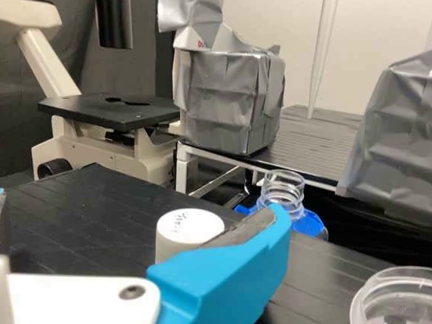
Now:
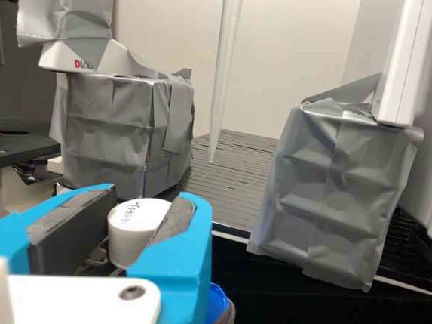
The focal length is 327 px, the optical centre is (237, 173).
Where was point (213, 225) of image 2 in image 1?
[303, 175]
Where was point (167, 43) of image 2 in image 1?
[248, 24]
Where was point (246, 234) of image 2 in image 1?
[334, 182]
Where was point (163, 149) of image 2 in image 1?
[262, 112]
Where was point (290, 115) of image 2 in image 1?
[381, 76]
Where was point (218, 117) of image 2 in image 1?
[316, 81]
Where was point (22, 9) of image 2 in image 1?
[161, 1]
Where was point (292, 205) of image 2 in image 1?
[379, 153]
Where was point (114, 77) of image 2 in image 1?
[228, 53]
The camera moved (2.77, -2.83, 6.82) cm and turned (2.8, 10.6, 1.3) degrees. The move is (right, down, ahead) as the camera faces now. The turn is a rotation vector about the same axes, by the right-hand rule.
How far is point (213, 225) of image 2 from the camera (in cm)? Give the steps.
Match in image 1: (303, 175)
Lens distortion: small
Corrected for the turn = (303, 175) rotated by (-2.8, -10.6, -1.3) degrees = (242, 190)
Parallax in y = 190 - 225 = -35 px
Pixels from centre = 190 - 173 = 17 px
Depth = (focal length * move down - pixels from centre * move ahead) / parallax = (327 * (-2.83) - 17 * 6.82) / (-35) = (-925.41 - 115.94) / (-35) = -1041.35 / (-35) = 29.8 cm
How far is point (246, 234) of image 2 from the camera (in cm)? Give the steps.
Match in image 1: (334, 182)
Lens distortion: small
Corrected for the turn = (334, 182) rotated by (-2.8, -10.6, -1.3) degrees = (271, 196)
Parallax in y = 196 - 234 = -38 px
Pixels from centre = 196 - 173 = 23 px
Depth = (focal length * move down - pixels from centre * move ahead) / parallax = (327 * (-2.83) - 23 * 6.82) / (-38) = (-925.41 - 156.86) / (-38) = -1082.27 / (-38) = 28.5 cm
